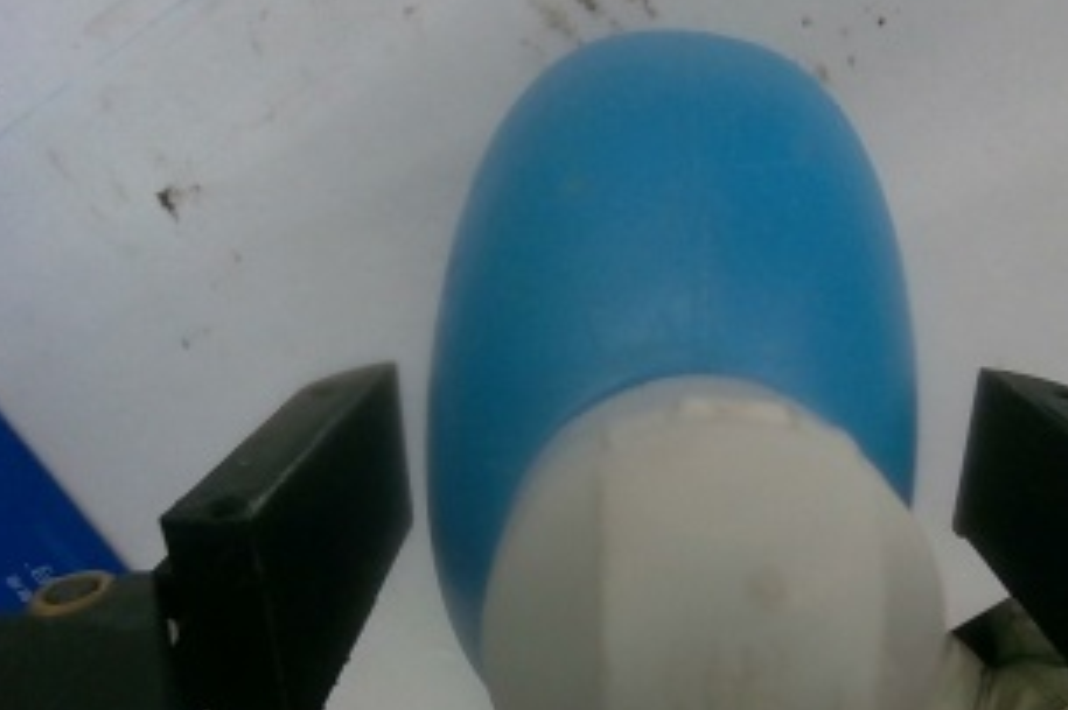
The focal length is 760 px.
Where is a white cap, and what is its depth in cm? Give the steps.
Location: (716, 624)
Edges: (491, 591), (936, 591)
Size in the image = 936 - 491 = 445 px
Real size: about 2.9 cm
Depth = focal length * real size / size in the image = 760 * 2.9 / 445 = 5.0 cm
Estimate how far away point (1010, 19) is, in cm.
22.0
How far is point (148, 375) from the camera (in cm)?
23.5
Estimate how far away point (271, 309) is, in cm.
23.2
